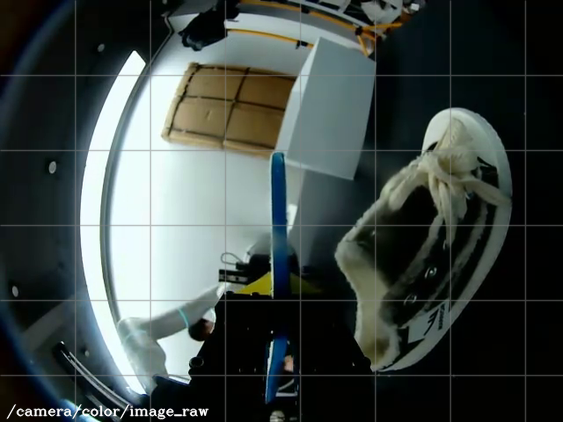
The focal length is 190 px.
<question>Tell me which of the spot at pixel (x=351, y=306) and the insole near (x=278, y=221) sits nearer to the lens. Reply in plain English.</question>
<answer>It's the insole near (x=278, y=221).</answer>
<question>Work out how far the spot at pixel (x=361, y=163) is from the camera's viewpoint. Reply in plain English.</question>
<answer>0.33 m.</answer>
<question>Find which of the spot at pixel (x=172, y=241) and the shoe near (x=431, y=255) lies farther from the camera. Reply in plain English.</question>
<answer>The farther one is the spot at pixel (x=172, y=241).</answer>
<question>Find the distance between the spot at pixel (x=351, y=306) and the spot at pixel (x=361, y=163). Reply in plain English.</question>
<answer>Just about 0.26 m.</answer>
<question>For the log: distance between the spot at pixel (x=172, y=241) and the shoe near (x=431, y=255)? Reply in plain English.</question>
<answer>Best guess: 1.81 m.</answer>
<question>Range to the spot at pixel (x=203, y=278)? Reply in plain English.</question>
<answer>Looks like 1.58 m.</answer>
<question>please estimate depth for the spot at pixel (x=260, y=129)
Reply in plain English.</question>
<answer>The camera is 1.37 m from the spot at pixel (x=260, y=129).</answer>
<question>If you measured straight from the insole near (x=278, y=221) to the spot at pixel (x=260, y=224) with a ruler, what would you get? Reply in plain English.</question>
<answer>I get 1.50 m.</answer>
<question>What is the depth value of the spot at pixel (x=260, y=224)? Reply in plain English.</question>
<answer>It's roughly 1.59 m from the lens.</answer>
